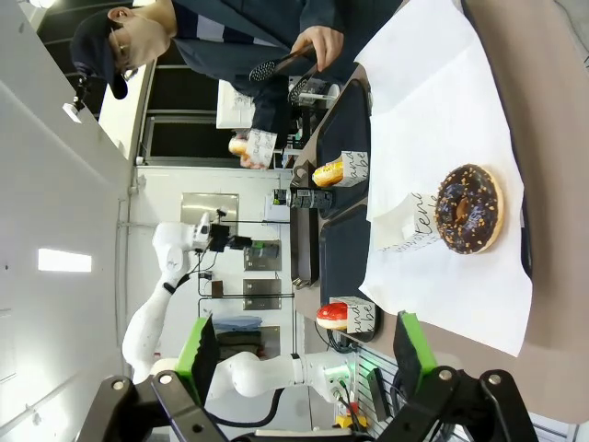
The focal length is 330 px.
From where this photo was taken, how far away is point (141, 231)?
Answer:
414 cm
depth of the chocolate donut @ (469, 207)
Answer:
29 cm
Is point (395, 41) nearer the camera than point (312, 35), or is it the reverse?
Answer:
point (395, 41)
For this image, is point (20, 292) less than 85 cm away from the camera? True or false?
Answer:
false
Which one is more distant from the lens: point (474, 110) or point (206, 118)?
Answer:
point (206, 118)
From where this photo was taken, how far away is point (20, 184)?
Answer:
198 cm
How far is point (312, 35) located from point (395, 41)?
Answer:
17 cm
